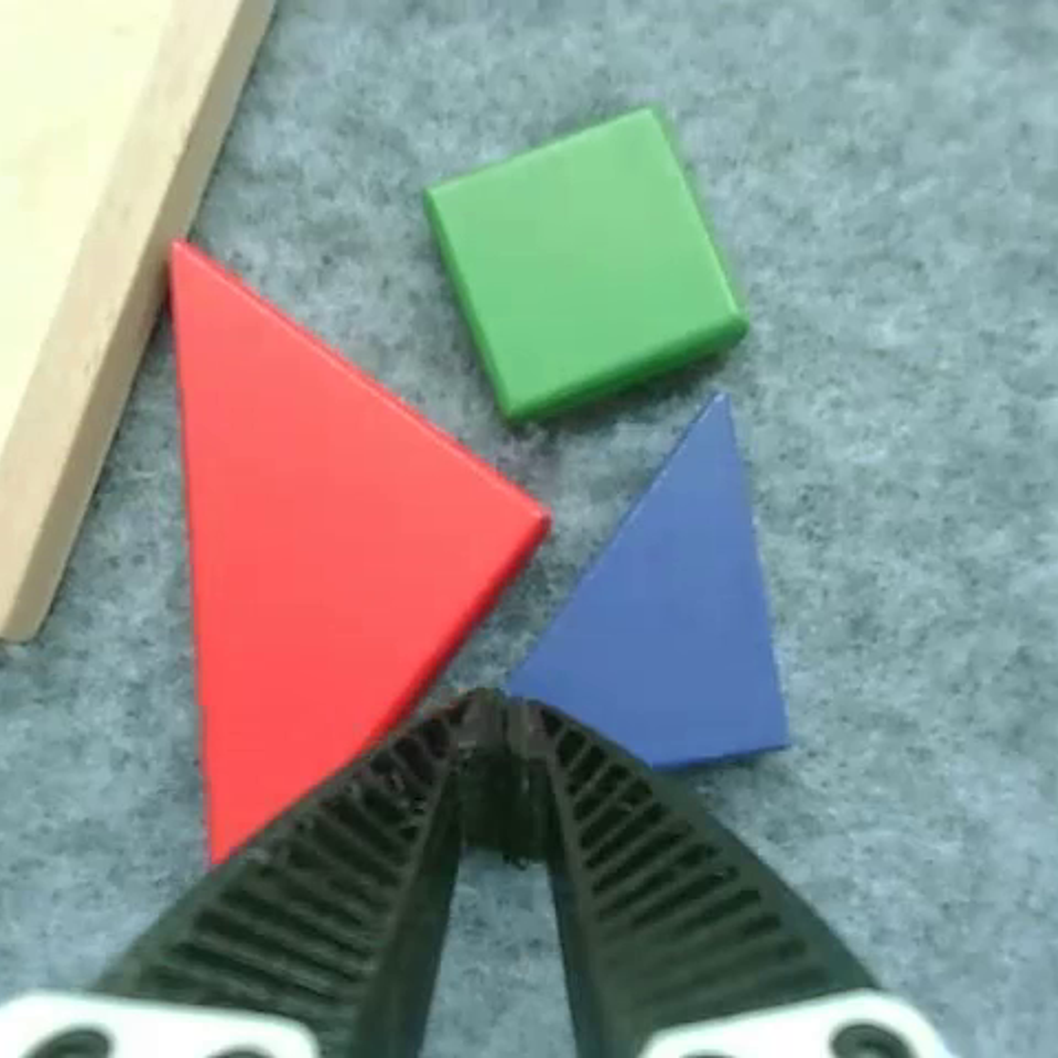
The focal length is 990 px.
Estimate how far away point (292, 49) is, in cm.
15.2
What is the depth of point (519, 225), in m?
0.134
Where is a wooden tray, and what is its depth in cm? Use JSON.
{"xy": [34, 142], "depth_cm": 14.8}
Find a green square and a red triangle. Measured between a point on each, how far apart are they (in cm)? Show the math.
Green square: at (587, 274), depth: about 13.3 cm
Red triangle: at (353, 541), depth: about 13.0 cm
Offset across the image: about 4.7 cm
Depth offset = 13.3 - 13.0 = 0.3 cm
Straight-line distance = sqrt(offset across the image^2 + depth offset^2) = sqrt(4.7^2 + 0.3^2) = 4.7 cm
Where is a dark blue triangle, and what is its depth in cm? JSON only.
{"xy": [657, 651], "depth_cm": 12.5}
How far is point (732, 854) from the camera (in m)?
0.094
